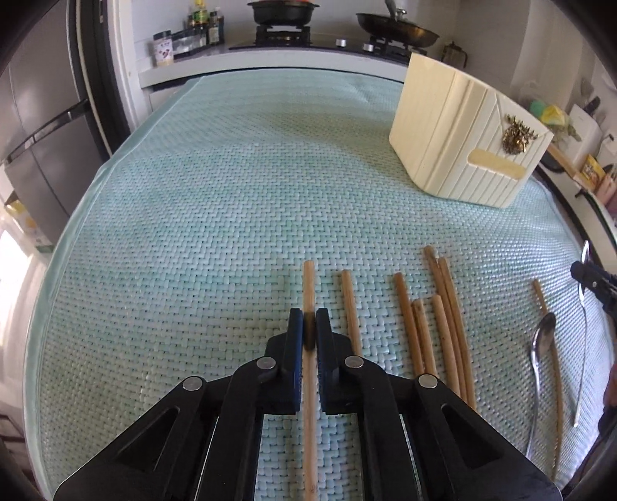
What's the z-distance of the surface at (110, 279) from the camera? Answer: 0.134 m.
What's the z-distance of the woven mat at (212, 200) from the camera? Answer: 0.184 m.
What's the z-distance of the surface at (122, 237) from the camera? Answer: 0.156 m.
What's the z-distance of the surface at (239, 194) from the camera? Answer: 0.190 m.
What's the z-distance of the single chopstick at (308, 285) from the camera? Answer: 0.144 m.
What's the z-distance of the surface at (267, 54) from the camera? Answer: 0.428 m.
